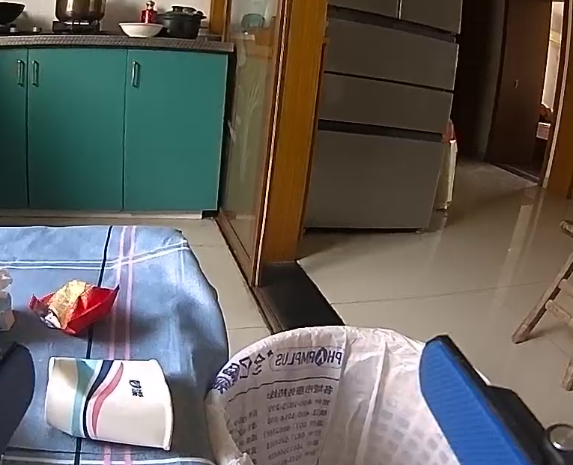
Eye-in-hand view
[request] Find the distance between pixel (x=96, y=113) and the camera. Use m. Roughly is fine.
[reply] 1.7
[request] Does pixel (x=466, y=123) sit beyond the 2 m mark from the camera?
[reply] yes
[request] How far is pixel (x=61, y=160) from me, looking through this camera? Use m. Roughly is fine.
[reply] 1.7
[request] Does pixel (x=20, y=462) sit beyond the 0.4 m mark from the camera?
[reply] no
[request] From the camera, how far is pixel (x=27, y=27)? Use m. Roughly is fine.
[reply] 1.8
